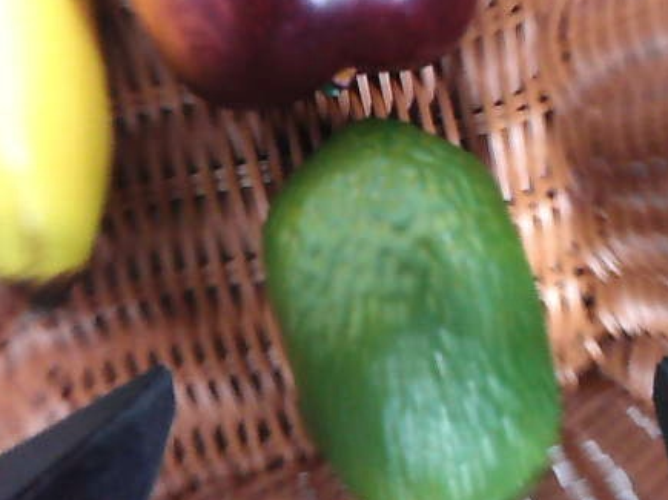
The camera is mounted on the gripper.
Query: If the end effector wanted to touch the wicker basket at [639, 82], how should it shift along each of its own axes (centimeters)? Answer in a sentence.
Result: Relative to the jaws and in their own frame, the wicker basket at [639, 82] is 4.5 centimeters right, 4.6 centimeters up and 4.1 centimeters forward.
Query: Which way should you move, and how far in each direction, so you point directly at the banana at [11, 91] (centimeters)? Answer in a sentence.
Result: To line the gripper up with the banana at [11, 91], it should move 7.2 centimeters left and 4.8 centimeters up.
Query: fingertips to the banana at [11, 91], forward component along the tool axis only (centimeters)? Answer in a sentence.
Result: To be level with the banana at [11, 91], the gripper must still advance 1.8 centimeters.
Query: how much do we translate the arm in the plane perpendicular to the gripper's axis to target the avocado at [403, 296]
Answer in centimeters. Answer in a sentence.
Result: Before approaching the avocado at [403, 296], the arm must first move 0.3 centimeters left and 1.6 centimeters up.
